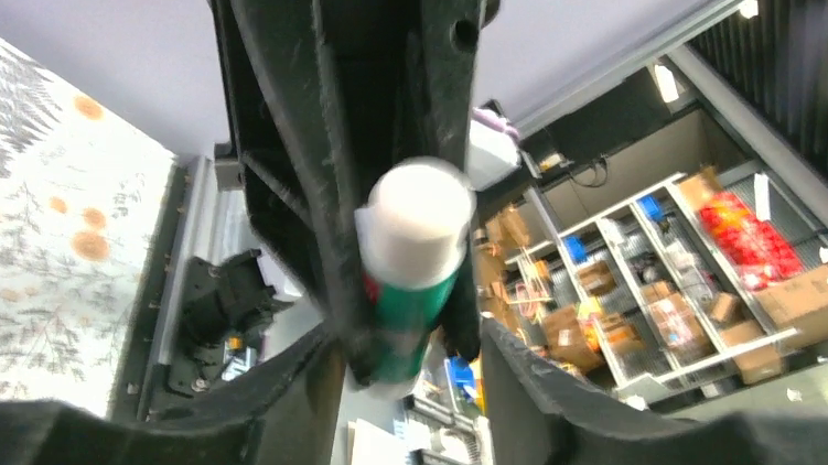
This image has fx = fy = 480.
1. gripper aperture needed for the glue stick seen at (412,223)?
0.018 metres.
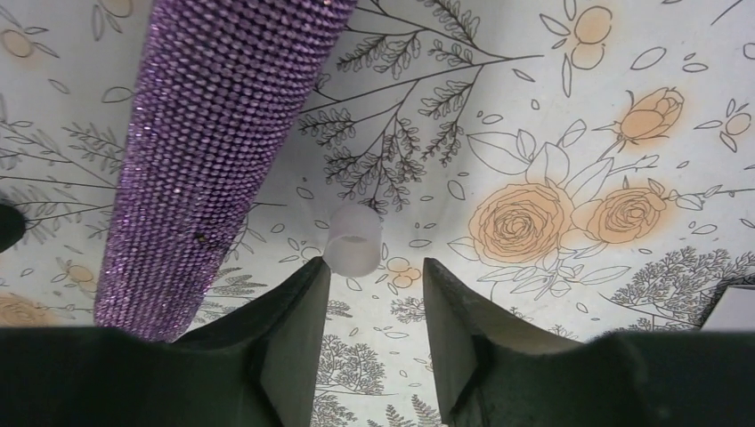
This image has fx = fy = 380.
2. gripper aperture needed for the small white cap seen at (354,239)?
0.018 metres.
